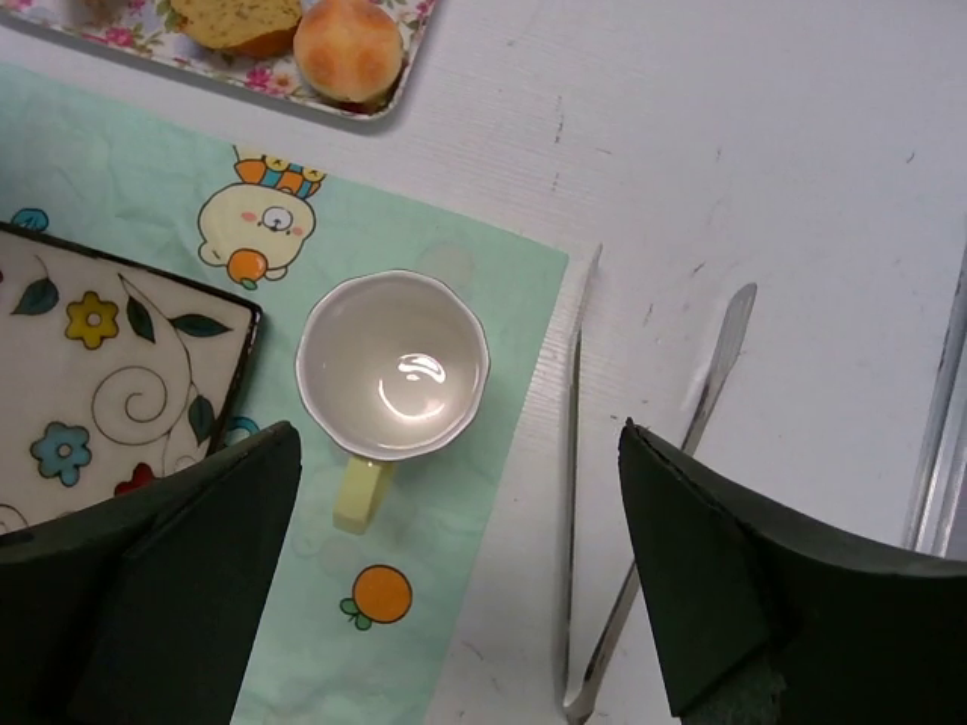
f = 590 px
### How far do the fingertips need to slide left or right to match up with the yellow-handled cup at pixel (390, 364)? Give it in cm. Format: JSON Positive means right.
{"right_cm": -3.5}

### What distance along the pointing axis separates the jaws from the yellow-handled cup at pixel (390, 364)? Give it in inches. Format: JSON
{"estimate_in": 3.3}

